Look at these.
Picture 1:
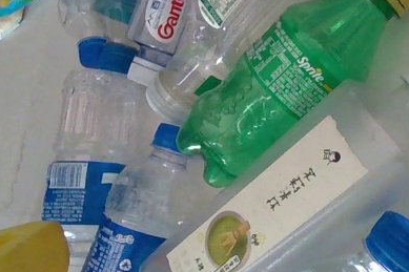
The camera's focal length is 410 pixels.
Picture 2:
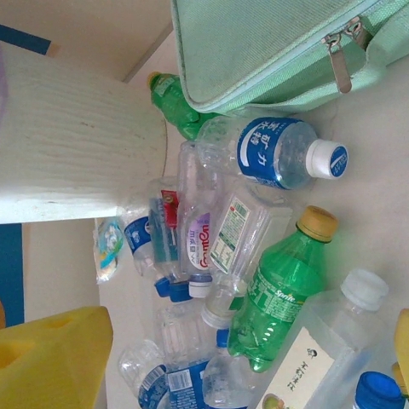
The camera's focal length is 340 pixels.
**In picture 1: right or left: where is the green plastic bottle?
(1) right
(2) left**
(1) right

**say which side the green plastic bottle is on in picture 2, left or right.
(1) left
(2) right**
(2) right

